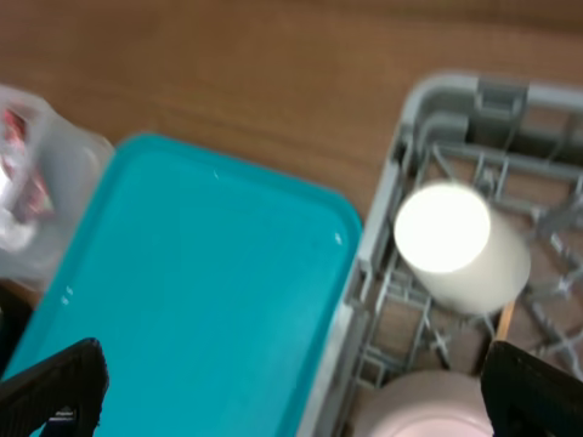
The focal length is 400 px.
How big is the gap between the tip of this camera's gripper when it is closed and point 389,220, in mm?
183

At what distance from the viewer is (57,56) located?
0.546 metres

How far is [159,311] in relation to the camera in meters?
0.390

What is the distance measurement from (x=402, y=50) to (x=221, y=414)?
380 mm

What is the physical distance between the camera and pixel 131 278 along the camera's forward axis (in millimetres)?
410

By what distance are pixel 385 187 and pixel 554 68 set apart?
217 mm

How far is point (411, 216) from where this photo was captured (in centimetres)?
24.0

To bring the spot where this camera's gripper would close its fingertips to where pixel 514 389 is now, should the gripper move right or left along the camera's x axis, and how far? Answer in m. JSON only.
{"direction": "right", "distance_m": 0.046}

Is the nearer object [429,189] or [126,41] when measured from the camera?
[429,189]

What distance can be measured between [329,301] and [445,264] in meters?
0.137

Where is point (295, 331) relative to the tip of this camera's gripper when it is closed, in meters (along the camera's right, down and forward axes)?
(0.004, 0.065, 0.249)

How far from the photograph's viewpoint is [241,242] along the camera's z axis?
38.1cm

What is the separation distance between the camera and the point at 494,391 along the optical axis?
0.294 ft

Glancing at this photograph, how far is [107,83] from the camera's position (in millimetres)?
501

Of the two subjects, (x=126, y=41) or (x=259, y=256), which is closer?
(x=259, y=256)

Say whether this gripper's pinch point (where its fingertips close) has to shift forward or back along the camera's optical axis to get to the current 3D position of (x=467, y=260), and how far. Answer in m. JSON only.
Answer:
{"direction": "forward", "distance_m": 0.122}

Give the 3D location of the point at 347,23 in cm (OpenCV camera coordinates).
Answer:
(5.9, -20.4, 41.0)

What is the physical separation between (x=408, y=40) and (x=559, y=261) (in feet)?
0.795

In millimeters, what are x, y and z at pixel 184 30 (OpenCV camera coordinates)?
(-132, -231, 481)

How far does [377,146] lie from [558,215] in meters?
0.164

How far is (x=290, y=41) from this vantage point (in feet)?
1.401

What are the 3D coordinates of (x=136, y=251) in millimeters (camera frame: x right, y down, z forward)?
(-164, 35, 417)

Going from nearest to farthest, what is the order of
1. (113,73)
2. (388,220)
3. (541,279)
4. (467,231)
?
1. (467,231)
2. (388,220)
3. (541,279)
4. (113,73)

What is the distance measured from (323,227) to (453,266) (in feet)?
0.502

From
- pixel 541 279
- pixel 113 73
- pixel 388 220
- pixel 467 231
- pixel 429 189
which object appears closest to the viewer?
pixel 467 231

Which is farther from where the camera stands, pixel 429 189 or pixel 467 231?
pixel 429 189

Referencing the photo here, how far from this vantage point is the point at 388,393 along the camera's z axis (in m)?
0.249
